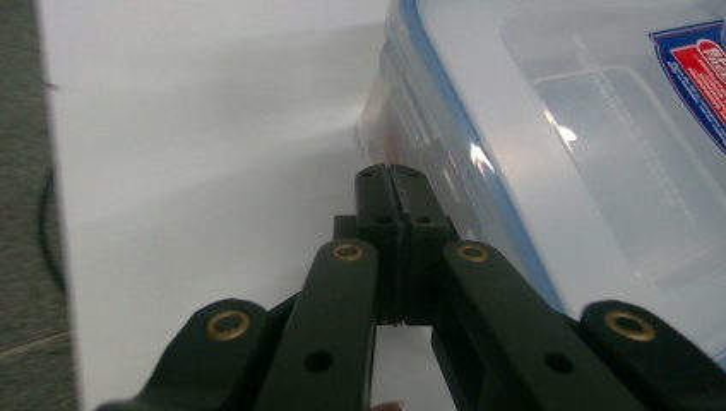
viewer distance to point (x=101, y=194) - 12 cm.
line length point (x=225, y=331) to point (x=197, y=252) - 7 cm.
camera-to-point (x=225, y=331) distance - 6 cm.
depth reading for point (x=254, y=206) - 13 cm.
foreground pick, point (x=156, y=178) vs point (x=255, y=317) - Point (x=255, y=317).
